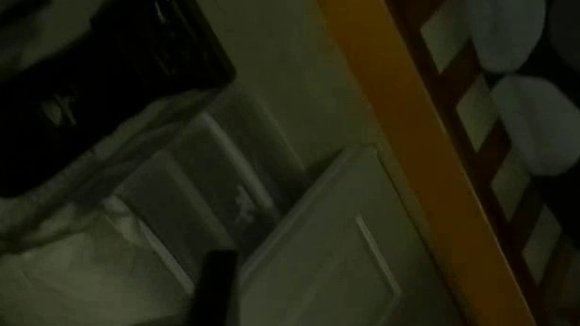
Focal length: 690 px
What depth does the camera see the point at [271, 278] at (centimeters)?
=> The depth of the point at [271, 278] is 155.0 centimeters.
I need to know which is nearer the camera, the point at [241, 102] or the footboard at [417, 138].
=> Between the footboard at [417, 138] and the point at [241, 102], the nearer to the camera turns out to be the footboard at [417, 138].
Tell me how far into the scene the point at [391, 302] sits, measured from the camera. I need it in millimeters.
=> The point at [391, 302] is at a depth of 1814 millimeters.
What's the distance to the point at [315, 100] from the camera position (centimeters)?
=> From the lens, the point at [315, 100] is about 191.2 centimeters away.
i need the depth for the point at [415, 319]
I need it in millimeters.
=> The point at [415, 319] is at a depth of 1865 millimeters.
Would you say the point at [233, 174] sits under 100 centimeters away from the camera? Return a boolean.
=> False
